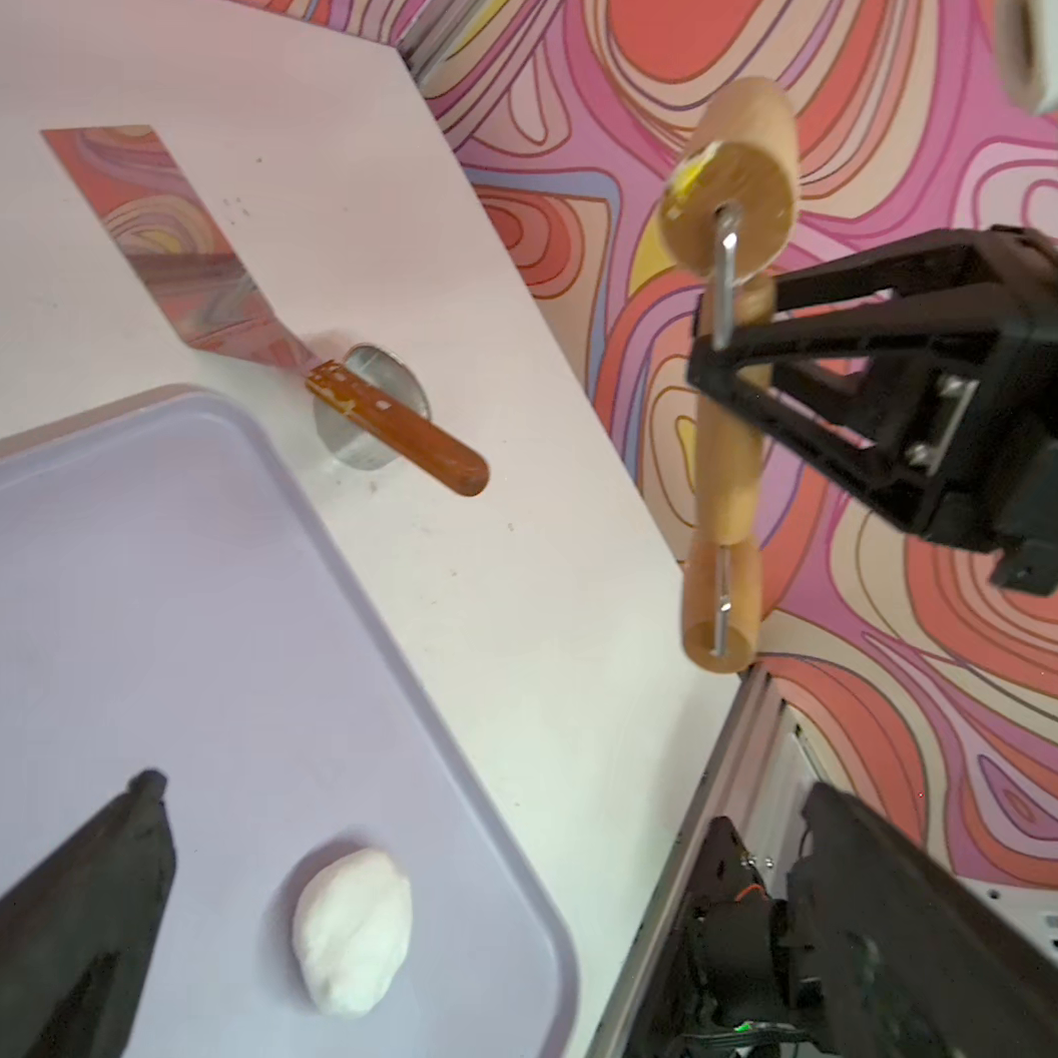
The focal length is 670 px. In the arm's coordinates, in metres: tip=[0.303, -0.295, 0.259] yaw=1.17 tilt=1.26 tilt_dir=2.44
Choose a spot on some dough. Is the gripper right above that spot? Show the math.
Dough: at (352, 906)
Going straight down, the gripper lands at: (15, 943)
Gap right in the picture ≈ 0.122 m
Gap up in the picture ≈ 0.017 m
Picture right, in the arm's axes = (cos(yaw), sin(yaw)) = (cos(1.17), sin(1.17)) = (0.390, 0.921)
Picture up, in the arm's axes = (-sin(yaw), cos(yaw)) = (-0.921, 0.390)
Move = gap right × picture right + gap up × picture up = 0.122 × (0.390, 0.921) + 0.017 × (-0.921, 0.390) = (0.032, 0.119) m
New position = tip + move = (0.303, -0.295) + (0.032, 0.119) = (0.335, -0.176) m
Distance to move = √(0.032² + 0.119²) = 0.123 m
Lined up (within 0.02 m)? 0.123 ≥ 0.02, so no
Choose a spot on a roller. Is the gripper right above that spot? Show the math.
Roller: at (726, 208)
Going straight down, the gripper lands at: (15, 943)
Gap right in the picture ≈ 0.030 m
Gap up in the picture ≈ 0.116 m
Picture right, in the arm's axes = (cos(yaw), sin(yaw)) = (cos(1.17), sin(1.17)) = (0.390, 0.921)
Picture up, in the arm's axes = (-sin(yaw), cos(yaw)) = (-0.921, 0.390)
Move = gap right × picture right + gap up × picture up = 0.030 × (0.390, 0.921) + 0.116 × (-0.921, 0.390) = (-0.095, 0.073) m
New position = tip + move = (0.303, -0.295) + (-0.095, 0.073) = (0.208, -0.222) m
Distance to move = √((-0.095)² + 0.073²) = 0.120 m
Lined up (within 0.02 m)? 0.120 ≥ 0.02, so no
